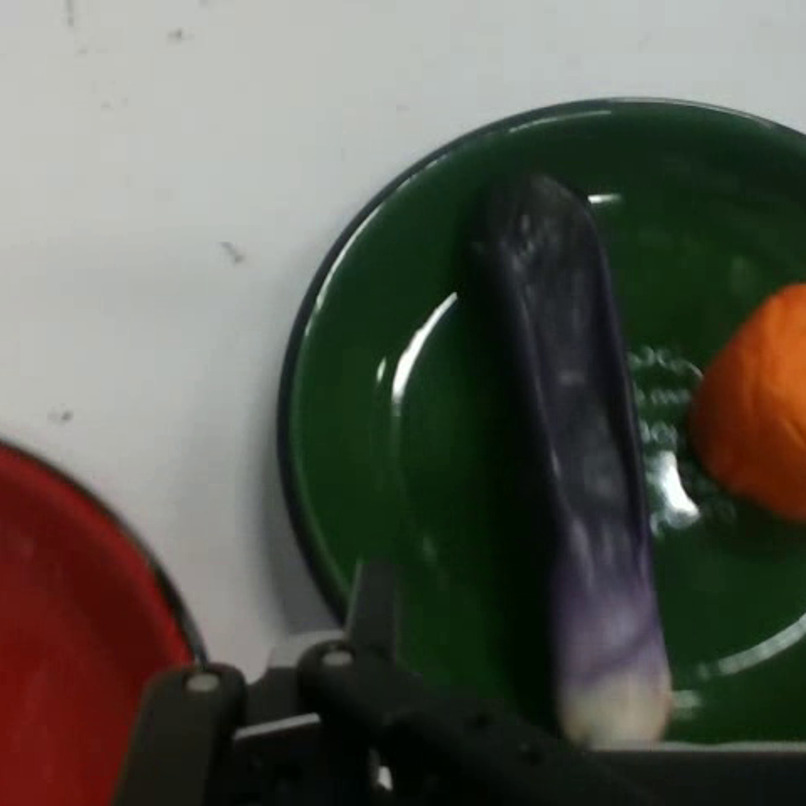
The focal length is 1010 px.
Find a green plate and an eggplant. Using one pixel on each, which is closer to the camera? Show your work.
Green plate: at (721, 205), depth ~ 34.3 cm
Eggplant: at (544, 272), depth ~ 30.7 cm
Depths: 30.7 < 34.3
Answer: eggplant
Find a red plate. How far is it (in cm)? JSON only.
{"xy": [44, 617], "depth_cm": 29.7}
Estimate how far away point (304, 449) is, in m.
0.294
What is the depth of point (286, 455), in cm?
29.1
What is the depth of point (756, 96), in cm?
37.6
